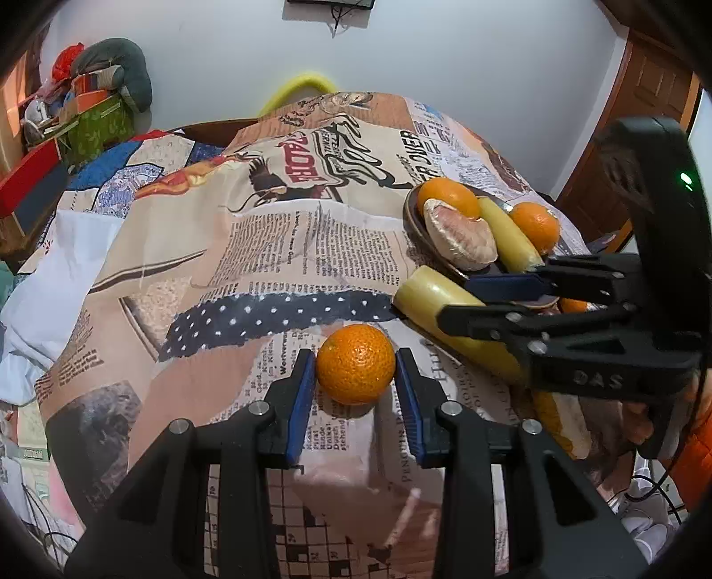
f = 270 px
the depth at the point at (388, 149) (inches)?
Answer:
16.6 inches
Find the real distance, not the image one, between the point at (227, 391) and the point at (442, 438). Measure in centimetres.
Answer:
11.4 centimetres
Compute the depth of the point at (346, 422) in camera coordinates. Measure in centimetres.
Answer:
12.7 centimetres
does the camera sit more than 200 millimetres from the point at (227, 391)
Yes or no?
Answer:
no
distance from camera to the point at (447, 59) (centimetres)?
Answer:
104.8 centimetres
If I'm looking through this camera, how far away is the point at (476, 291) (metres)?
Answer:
0.174 metres
